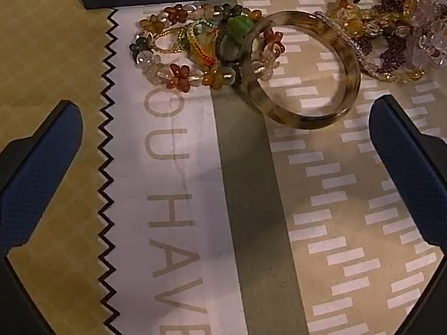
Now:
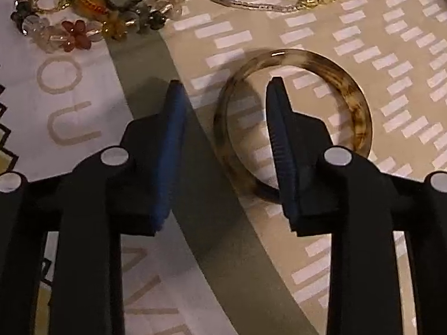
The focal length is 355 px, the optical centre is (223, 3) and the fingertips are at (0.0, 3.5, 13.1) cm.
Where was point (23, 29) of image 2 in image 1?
[137, 60]
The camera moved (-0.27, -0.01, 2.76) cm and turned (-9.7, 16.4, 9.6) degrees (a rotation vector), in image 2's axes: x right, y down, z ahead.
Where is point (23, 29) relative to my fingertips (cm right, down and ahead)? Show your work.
Same point in image 1: (137, 60)
Lens distortion: too large to triangulate
Estimated depth ≈ 13.0 cm
Right of the camera ≈ -8.3 cm
Down from the camera ≈ 1.1 cm
From the fingertips = (right, down, depth) − fingertips = (-8.3, 1.1, 13.0) − (0.0, 3.5, 13.1) = (-8.3, -2.4, -0.1) cm
Between the fingers? no
